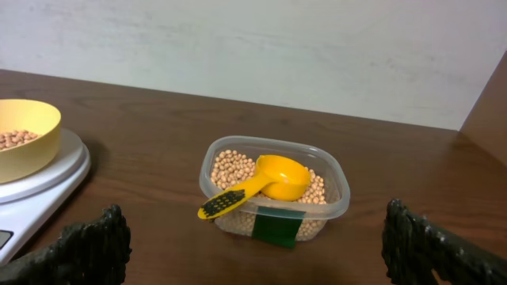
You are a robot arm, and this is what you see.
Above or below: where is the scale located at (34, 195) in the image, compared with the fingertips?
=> In the image, the scale located at (34, 195) is above the fingertips.
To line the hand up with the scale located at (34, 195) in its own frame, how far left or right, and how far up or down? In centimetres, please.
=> Move 23.1 centimetres to the left and 9.3 centimetres down.
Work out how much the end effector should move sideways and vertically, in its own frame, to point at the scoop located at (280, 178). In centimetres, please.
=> In gripper coordinates, pointing the fingers straight at the scoop located at (280, 178) calls for a shift of 3.1 centimetres to the right and 8.3 centimetres down.
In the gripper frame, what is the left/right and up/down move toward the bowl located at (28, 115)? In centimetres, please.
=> The alignment correction needed for the bowl located at (28, 115) in gripper coordinates is 27.3 centimetres to the left and 2.9 centimetres down.
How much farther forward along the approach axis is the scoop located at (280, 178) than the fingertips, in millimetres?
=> 168 millimetres along the approach axis.
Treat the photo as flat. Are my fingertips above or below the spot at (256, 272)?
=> The fingertips appear above the spot at (256, 272) in the photo.
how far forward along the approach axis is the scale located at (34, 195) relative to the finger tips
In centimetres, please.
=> 14.9 centimetres forward.
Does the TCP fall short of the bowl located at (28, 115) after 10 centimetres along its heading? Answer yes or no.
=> yes
